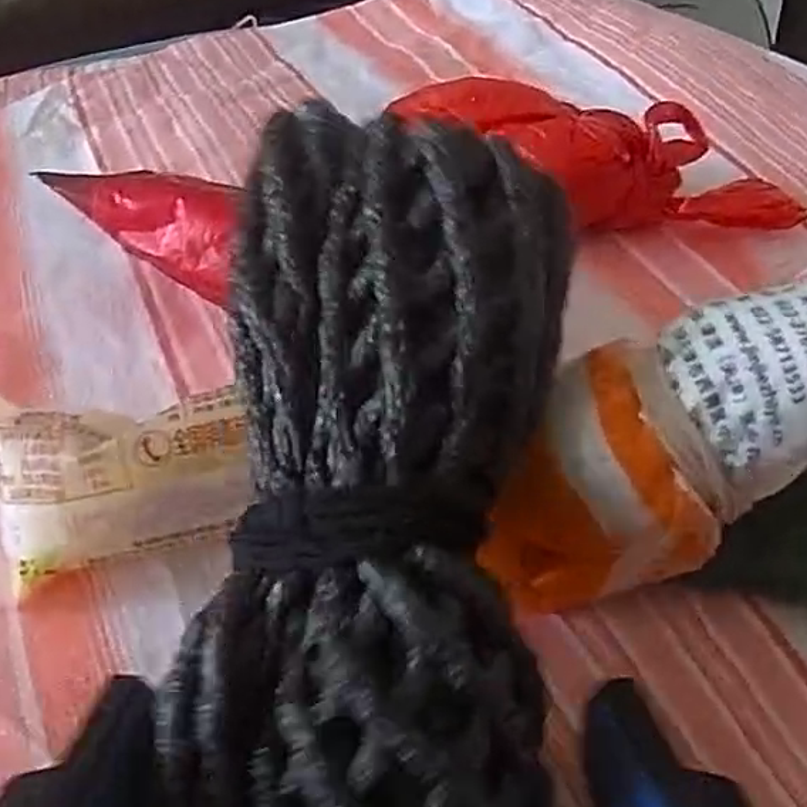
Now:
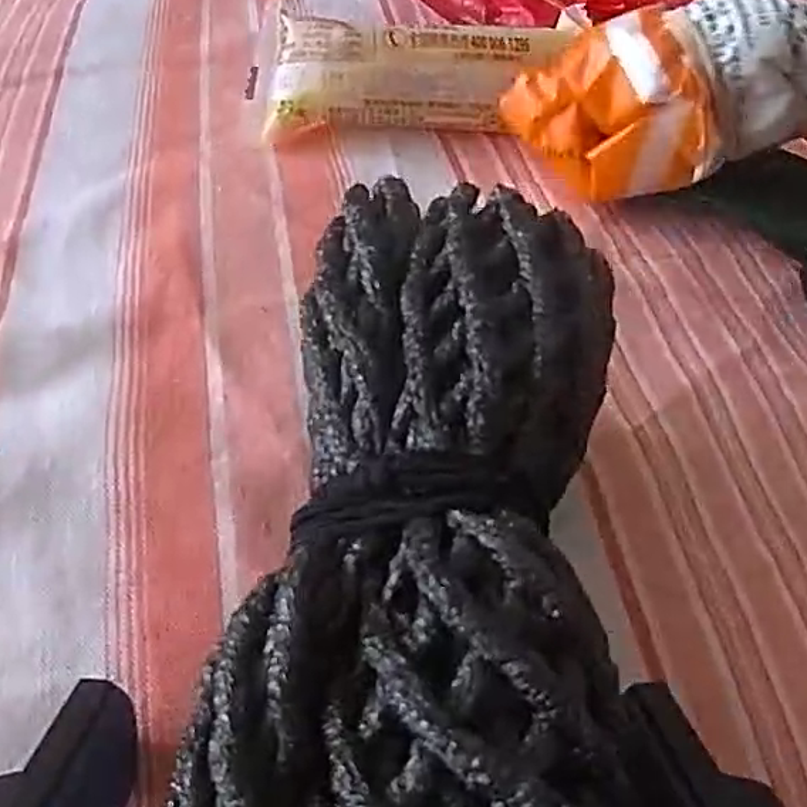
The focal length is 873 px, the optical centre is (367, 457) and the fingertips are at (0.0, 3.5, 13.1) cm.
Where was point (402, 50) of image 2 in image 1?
[168, 462]
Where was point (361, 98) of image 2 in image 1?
[129, 541]
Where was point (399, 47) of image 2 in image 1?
[162, 459]
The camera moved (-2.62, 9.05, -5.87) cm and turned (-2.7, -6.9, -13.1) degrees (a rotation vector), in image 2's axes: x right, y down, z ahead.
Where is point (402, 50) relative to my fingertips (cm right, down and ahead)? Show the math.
Match in image 1: (168, 462)
Lens distortion: too large to triangulate
Estimated depth ≈ 21.0 cm
Right of the camera ≈ 0.9 cm
Down from the camera ≈ -10.6 cm
From the fingertips = (right, down, depth) − fingertips = (0.9, -10.6, 21.0) − (0.0, 3.5, 13.1) = (0.9, -14.1, 7.9) cm
Between the fingers? no
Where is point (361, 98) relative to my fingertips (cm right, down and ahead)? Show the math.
Match in image 1: (129, 541)
Lens distortion: noticeable, but triangulation still works here
Corrected for the turn = (129, 541) rotated by (2.7, 6.9, 13.1) degrees = (231, 456)
Disparity in y = 456 − 98 = 358 px
Pixels from centre = 456 − 457 = -1 px
Depth = (focal length × move down − pixels from centre × move ahead) / disparity = (873 × 9.05 − (-1) × (-5.87)) / 358 = (7900.65 − 5.87) / 358 = 7894.78 / 358 = 22.1 cm
Right of the camera ≈ -0.1 cm
Down from the camera ≈ -9.6 cm
From the fingertips = (right, down, depth) − fingertips = (-0.1, -9.6, 22.1) − (0.0, 3.5, 13.1) = (-0.1, -13.1, 9.0) cm
Between the fingers? no
